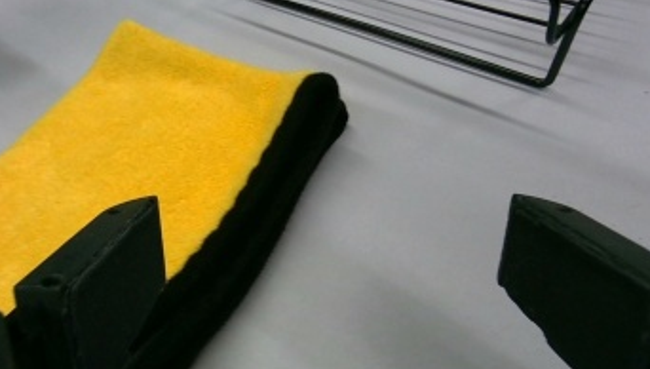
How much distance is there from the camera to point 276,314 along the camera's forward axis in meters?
0.147

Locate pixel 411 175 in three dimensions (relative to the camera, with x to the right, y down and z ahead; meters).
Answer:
(0.036, -0.004, 0.178)

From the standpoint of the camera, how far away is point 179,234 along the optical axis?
15.4cm

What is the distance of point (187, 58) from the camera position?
0.214m

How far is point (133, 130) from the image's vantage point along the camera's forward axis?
192 mm

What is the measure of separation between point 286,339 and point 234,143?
85 mm

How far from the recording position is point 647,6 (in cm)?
22.8

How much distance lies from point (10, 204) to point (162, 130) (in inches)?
2.97

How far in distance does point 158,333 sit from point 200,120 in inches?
3.89

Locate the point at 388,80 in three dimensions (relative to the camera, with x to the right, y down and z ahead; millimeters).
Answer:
(32, -53, 217)

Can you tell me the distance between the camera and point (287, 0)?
270 mm

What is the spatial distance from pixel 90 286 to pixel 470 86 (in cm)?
19.1

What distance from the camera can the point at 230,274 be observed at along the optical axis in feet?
0.487

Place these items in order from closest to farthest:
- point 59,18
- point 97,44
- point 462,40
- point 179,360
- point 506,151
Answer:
point 179,360
point 506,151
point 462,40
point 97,44
point 59,18

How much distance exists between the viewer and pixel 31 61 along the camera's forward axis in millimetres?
271

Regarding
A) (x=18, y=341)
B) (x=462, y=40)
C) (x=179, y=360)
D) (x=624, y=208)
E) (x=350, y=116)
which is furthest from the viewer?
(x=462, y=40)

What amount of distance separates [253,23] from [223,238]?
0.555 ft

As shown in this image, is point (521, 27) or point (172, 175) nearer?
point (172, 175)

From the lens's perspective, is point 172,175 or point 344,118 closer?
point 172,175

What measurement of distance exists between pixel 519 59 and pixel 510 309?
13.3 cm

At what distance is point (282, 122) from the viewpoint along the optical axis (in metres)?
0.175

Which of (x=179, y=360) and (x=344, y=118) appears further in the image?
(x=344, y=118)

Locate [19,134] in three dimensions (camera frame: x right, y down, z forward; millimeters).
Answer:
(-177, -29, 226)
